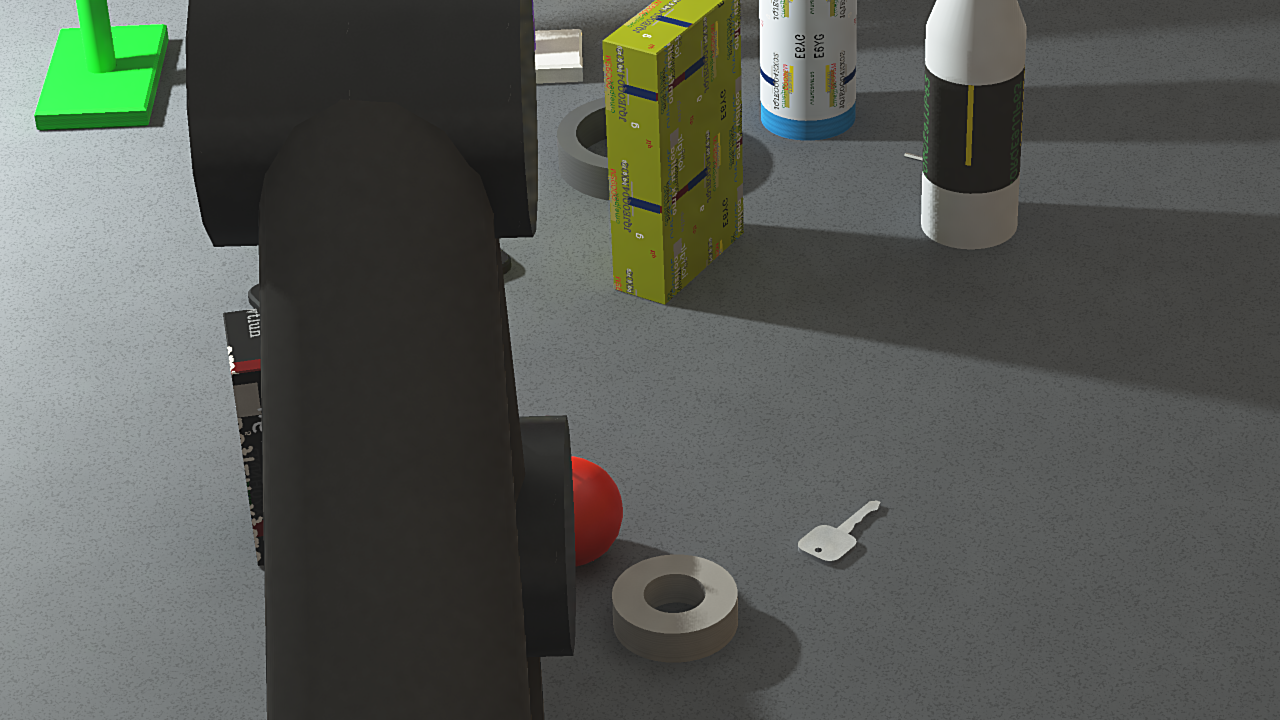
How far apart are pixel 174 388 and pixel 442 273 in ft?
2.583

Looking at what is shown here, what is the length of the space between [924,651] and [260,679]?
337mm

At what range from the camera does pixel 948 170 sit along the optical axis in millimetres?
1726

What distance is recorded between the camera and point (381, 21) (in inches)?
36.72

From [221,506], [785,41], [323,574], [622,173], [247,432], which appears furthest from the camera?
[785,41]

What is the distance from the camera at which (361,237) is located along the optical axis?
897 mm

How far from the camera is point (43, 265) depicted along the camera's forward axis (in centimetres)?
177.3

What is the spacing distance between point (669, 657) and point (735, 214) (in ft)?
1.334

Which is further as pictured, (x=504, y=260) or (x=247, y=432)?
(x=504, y=260)

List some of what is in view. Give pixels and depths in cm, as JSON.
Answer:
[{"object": "box", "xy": [673, 143], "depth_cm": 166.2}]

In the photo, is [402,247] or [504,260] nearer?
[402,247]

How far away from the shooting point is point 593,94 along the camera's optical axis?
1.933 metres

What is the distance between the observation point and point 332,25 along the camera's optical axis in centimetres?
93.3

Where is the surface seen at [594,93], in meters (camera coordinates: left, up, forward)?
(0.031, 0.182, 1.934)

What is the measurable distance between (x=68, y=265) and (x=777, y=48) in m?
0.474

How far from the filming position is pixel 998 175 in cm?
172.6

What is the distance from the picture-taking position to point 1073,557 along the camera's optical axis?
1496 mm

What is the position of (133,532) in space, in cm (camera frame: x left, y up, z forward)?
(27.6, -9.4, 154.1)
